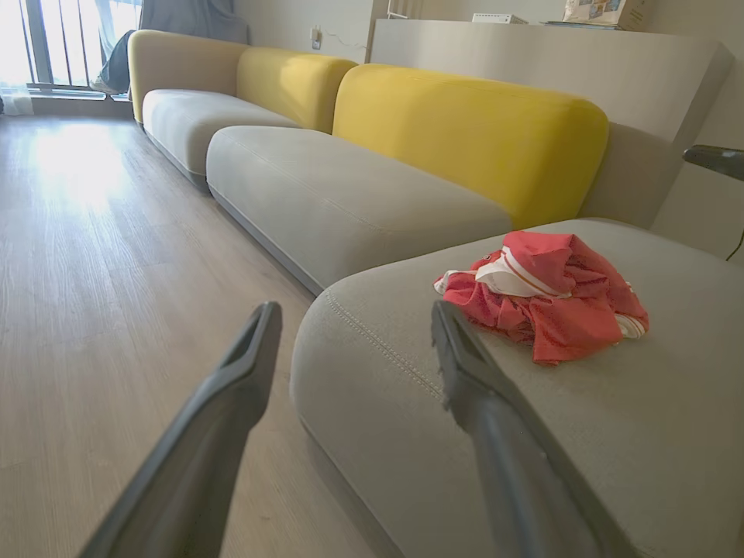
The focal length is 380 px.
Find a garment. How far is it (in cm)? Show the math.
Position in the image: (542, 291)
Edge pixels: (514, 340), (587, 247)
Size in the image = sqrt((587 - 514)**2 + (340 - 247)**2) = 118 px
Actual size ~ 13.9 cm
Distance from the camera = focal length * actual size / size in the image = 380 * 13.9 / 118 = 44.8 cm
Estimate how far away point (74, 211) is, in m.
1.383
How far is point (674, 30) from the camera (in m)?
1.188
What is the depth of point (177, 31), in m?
2.582
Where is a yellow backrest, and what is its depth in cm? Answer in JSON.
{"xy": [508, 138], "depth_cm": 112.2}
